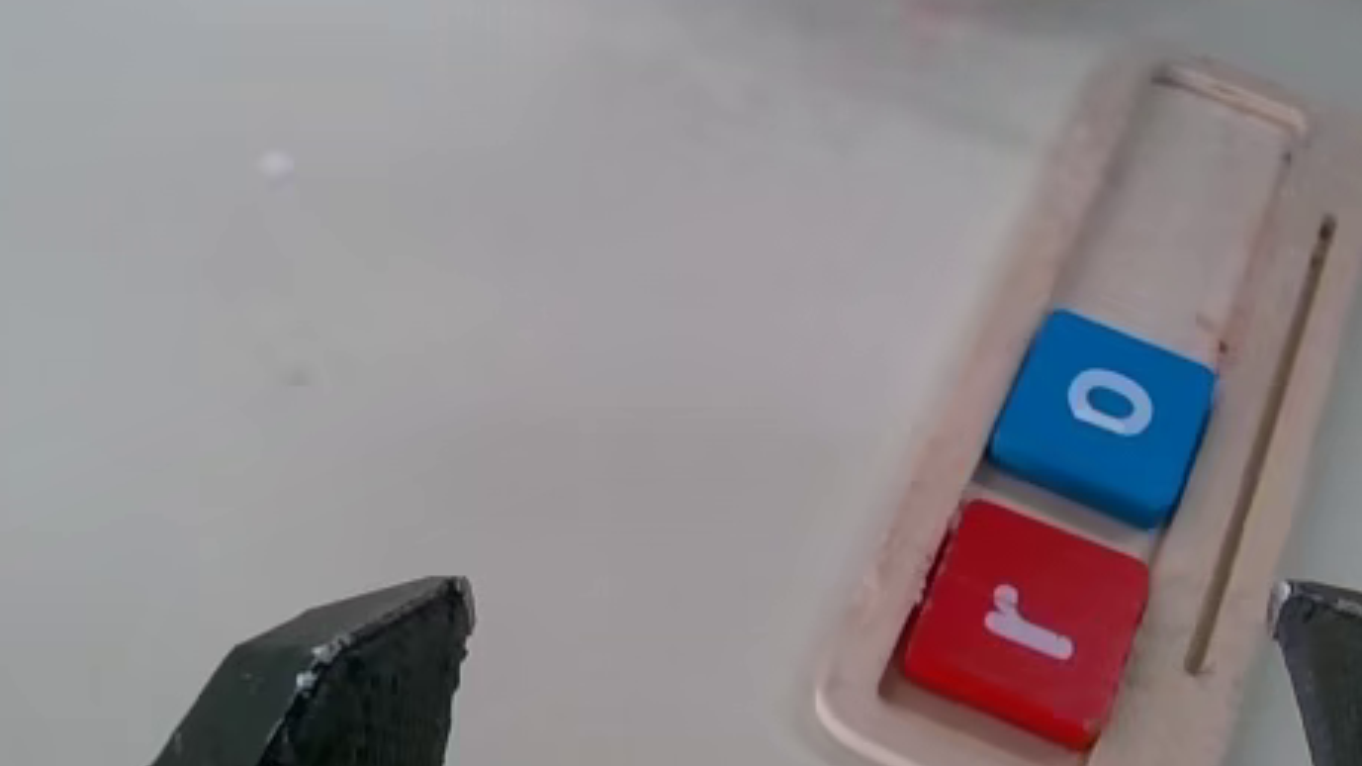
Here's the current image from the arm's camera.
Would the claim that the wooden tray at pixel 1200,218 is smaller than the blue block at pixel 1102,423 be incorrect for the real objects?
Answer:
Yes.
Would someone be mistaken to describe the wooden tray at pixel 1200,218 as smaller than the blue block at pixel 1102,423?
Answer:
Yes.
